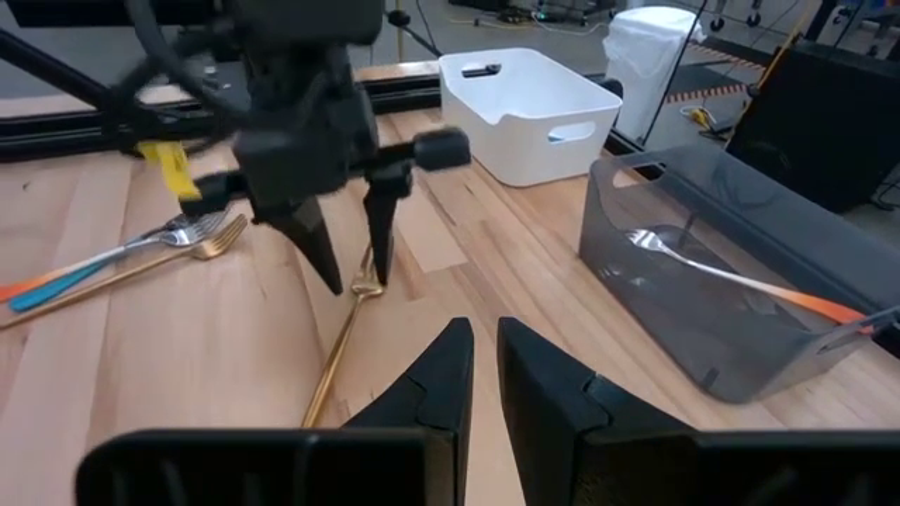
Q: So if I just push forward from here, do I pass within 3.7 centimeters of the smooth white plastic bin at [539, 141]? Answer yes or no.
A: No
Q: Along the direction of approach, how far does the blue handle at [35, 297] lie ahead of the tips in centimetres? No need to be exact. Leave out the unit.
A: 20
Q: whats the distance gripper tips -> the gold fork at [214, 246]
Answer in centimetres. No need to be exact. Leave out the unit.
A: 34
Q: What is the Euclidean distance from the gripper fingertips to the translucent grey plastic bin at [748, 343] in centimetres? No need to be exact. Leave out the unit.
A: 23
